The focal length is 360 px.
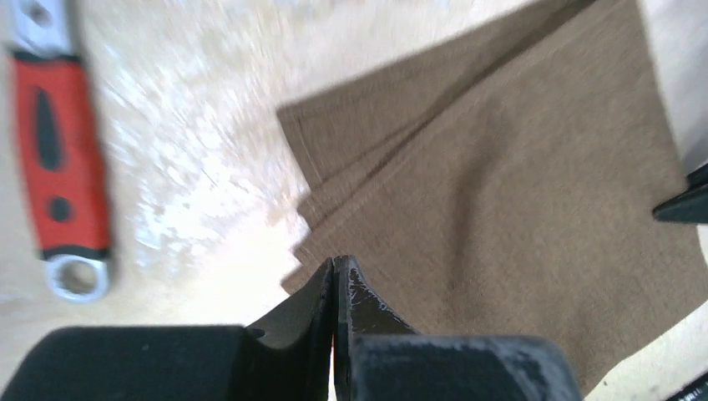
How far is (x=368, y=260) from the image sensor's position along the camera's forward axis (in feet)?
0.767

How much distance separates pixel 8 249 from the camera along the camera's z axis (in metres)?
0.199

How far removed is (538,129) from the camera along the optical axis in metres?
0.231

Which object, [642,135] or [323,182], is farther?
[642,135]

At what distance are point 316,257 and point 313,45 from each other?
126 millimetres

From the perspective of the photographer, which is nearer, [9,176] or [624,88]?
[9,176]

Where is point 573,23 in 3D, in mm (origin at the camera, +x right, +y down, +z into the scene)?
(133, -111, 219)

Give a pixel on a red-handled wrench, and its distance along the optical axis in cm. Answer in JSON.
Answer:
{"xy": [58, 158], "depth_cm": 17.9}

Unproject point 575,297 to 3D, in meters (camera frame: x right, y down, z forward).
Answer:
(0.156, 0.068, 0.257)

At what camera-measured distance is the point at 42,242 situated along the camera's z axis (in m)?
0.188

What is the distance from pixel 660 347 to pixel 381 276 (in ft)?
0.824

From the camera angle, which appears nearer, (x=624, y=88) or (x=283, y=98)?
(x=283, y=98)

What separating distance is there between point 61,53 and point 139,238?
0.333 ft

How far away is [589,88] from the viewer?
230mm

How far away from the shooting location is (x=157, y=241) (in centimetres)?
21.1

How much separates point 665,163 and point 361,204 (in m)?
0.211

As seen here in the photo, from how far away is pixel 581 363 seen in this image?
26.3 centimetres

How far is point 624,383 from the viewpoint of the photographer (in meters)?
0.297
